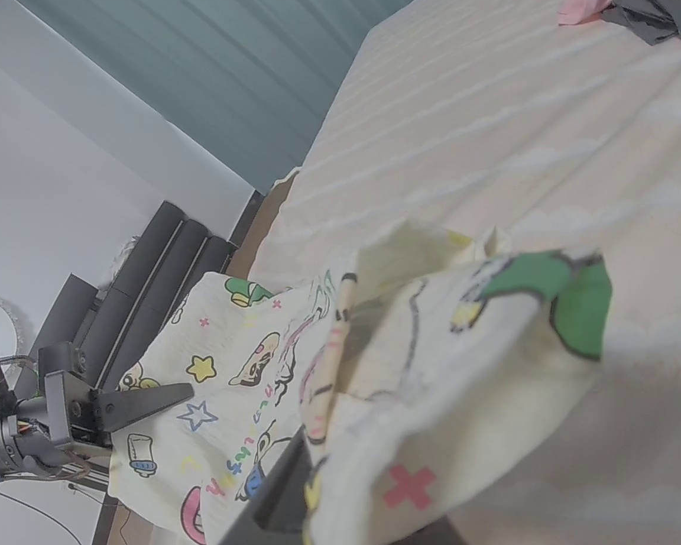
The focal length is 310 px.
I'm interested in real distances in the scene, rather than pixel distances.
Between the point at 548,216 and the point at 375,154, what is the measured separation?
0.846ft

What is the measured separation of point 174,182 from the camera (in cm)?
169.7

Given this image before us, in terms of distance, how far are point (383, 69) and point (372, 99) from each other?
131 mm

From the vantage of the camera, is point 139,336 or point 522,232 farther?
point 139,336

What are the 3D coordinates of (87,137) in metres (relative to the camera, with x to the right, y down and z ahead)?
(-1.445, -0.754, 1.328)

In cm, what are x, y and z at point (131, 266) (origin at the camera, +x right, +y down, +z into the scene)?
(-111.5, -2.0, 144.0)

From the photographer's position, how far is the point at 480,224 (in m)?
0.21

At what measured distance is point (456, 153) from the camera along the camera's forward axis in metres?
0.27

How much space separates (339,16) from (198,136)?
1171 millimetres

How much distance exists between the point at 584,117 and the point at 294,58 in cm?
148.7

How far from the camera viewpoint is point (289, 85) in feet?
4.64

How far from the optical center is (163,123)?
1.64 m

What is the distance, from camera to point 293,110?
155.3 cm

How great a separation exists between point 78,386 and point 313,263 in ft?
0.83

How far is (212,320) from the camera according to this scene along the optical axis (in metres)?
0.23

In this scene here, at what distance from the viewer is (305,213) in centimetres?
43.8

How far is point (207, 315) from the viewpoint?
0.756ft

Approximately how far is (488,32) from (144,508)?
0.64 meters

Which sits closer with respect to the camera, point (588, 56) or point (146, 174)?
point (588, 56)

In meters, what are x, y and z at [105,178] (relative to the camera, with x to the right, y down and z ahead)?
(-1.355, -0.530, 1.441)

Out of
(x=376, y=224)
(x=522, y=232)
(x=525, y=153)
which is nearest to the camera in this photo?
(x=522, y=232)

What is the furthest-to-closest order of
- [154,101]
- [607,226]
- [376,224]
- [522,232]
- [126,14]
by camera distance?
[154,101] > [126,14] > [376,224] > [522,232] > [607,226]
